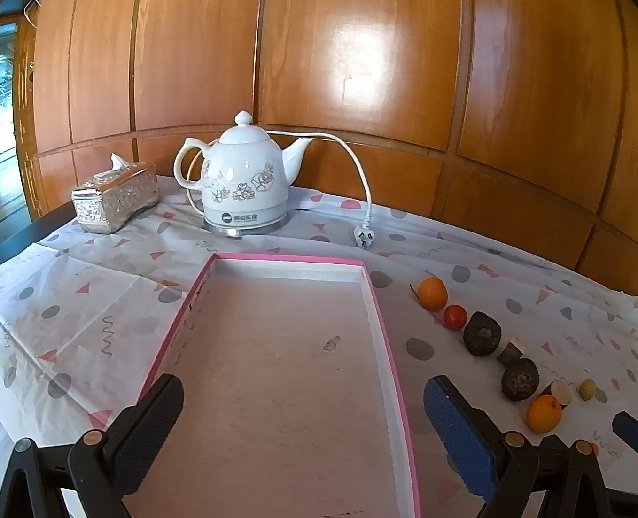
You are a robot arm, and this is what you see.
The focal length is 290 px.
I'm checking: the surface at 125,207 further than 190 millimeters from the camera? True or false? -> true
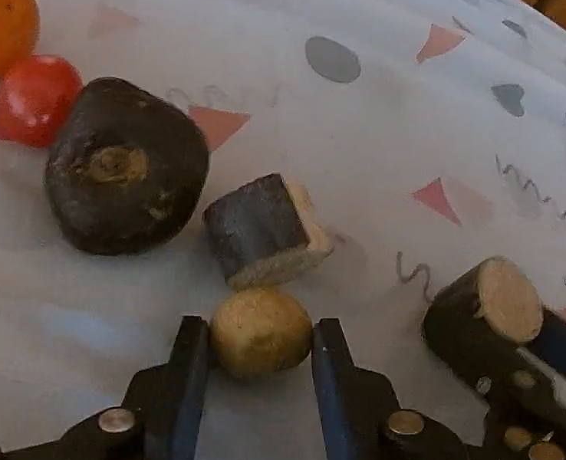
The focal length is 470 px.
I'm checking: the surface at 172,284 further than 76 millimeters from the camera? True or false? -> true
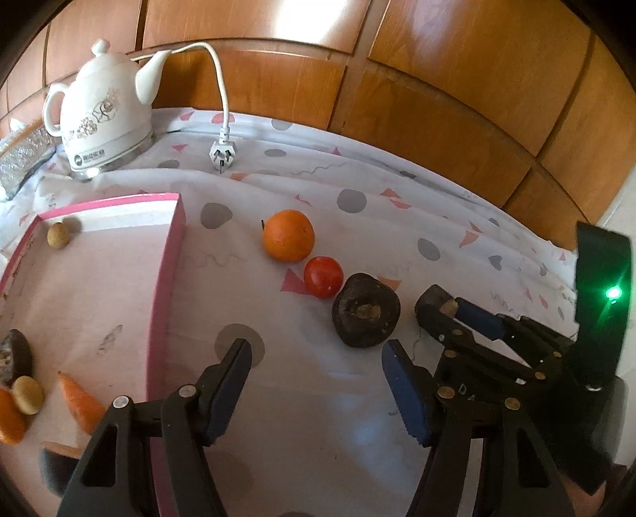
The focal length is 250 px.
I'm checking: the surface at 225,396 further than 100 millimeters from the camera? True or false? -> false
